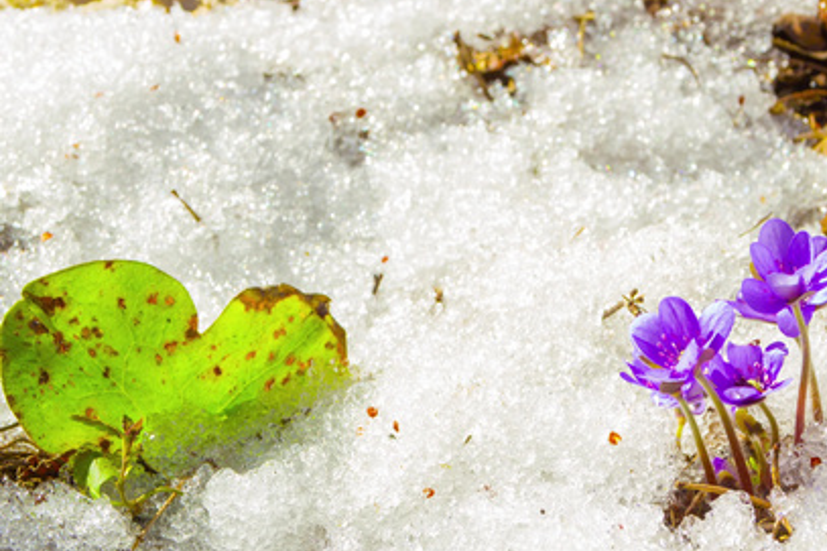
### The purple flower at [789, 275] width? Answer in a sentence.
It measures about 2.3 cm.

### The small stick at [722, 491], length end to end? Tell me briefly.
2.0 cm, roughly.

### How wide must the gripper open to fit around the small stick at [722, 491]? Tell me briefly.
Around 0.2 cm across.

